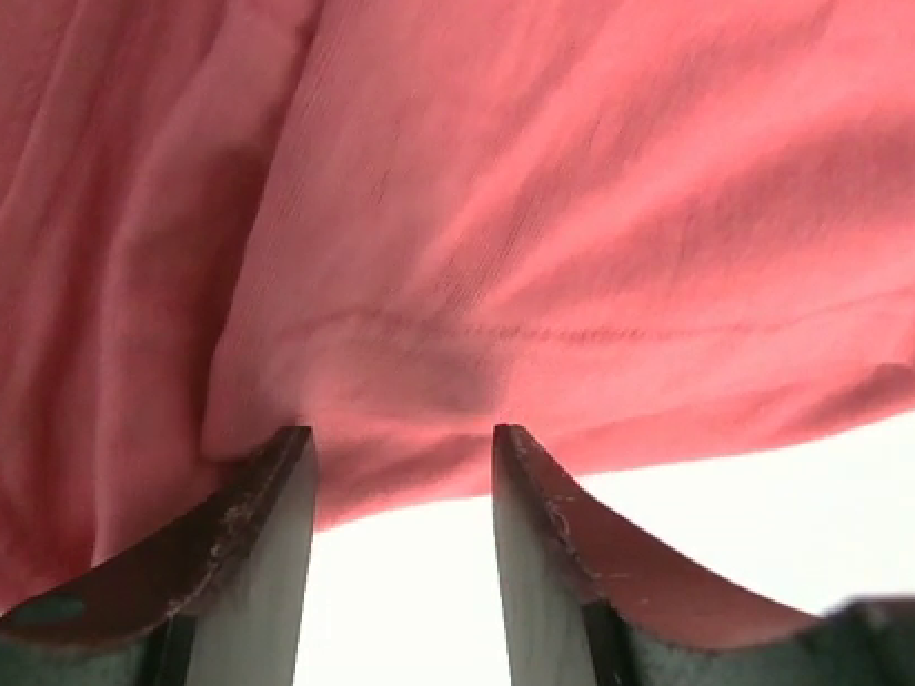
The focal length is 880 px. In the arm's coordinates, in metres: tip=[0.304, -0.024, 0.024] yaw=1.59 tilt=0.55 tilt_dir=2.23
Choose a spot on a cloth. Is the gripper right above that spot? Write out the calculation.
Cloth: pixel (640, 132)
Where the gripper would land: (387, 428)
Error right in the image ≈ 0.041 m
Error up in the image ≈ 0.048 m
Image right, in the arm's axes = (cos(yaw), sin(yaw)) = (cos(1.59), sin(1.59)) = (-0.019, 1.000)
Image up, in the arm's axes = (-sin(yaw), cos(yaw)) = (-1.000, -0.019)
Move = error right × image right + error up × image up = 0.041 × (-0.019, 1.000) + 0.048 × (-1.000, -0.019) = (-0.049, 0.040) m
Target = tip + move = (0.304, -0.024) + (-0.049, 0.040) = (0.255, 0.016) m
Length of the move = √((-0.049)² + 0.040²) = 0.063 m
Lined up (within 0.02 m)? 0.063 ≥ 0.02, so no
